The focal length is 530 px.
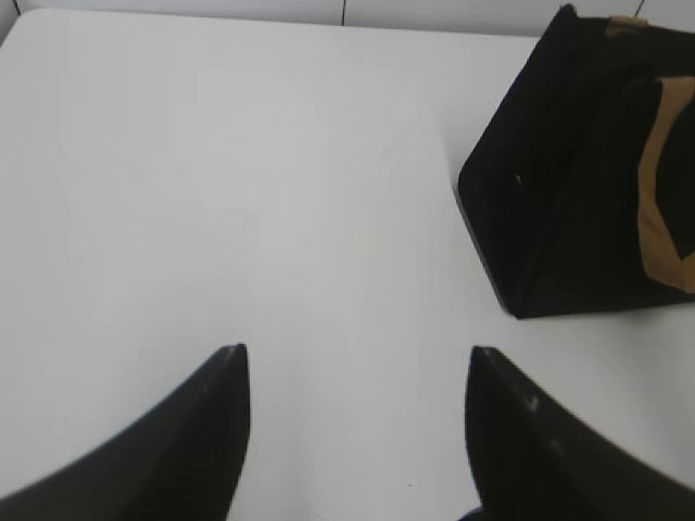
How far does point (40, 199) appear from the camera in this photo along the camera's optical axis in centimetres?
39.7

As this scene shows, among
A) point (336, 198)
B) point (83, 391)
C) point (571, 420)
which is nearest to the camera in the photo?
point (571, 420)

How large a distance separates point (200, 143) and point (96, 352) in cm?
20.5

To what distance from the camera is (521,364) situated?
1.138 feet

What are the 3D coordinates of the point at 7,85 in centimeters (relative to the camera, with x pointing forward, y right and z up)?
(48.4, -30.6, 14.2)

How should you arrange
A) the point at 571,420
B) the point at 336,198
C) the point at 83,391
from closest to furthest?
the point at 571,420, the point at 83,391, the point at 336,198

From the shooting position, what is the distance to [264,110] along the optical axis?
1.641 feet

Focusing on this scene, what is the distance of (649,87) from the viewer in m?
0.286

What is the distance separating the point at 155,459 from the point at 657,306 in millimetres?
405

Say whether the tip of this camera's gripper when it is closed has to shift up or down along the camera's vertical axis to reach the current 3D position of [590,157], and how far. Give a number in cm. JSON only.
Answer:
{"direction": "up", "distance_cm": 8.0}

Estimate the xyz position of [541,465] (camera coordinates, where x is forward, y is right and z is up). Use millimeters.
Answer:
(79, 28, -33)

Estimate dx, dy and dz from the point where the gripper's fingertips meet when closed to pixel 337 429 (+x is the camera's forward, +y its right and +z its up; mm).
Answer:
(185, -8, -75)

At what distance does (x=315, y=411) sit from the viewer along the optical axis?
0.311 meters

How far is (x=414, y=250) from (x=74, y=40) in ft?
1.359

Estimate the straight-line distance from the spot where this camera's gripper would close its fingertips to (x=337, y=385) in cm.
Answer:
21.1

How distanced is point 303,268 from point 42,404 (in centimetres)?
17.5

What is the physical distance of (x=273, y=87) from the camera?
52.8cm

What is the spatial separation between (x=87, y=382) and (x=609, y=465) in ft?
0.994

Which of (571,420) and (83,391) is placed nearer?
(571,420)

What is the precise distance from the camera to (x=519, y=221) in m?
0.370

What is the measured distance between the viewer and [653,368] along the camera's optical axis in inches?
14.02

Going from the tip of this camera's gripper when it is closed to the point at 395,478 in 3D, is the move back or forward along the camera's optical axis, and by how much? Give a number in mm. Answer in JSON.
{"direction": "forward", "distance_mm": 172}

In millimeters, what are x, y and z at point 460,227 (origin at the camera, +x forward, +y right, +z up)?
(423, 90, 12)

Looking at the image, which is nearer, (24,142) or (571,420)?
(571,420)

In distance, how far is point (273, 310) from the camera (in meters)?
0.354

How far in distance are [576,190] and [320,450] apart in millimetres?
210

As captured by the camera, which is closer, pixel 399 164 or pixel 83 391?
pixel 83 391
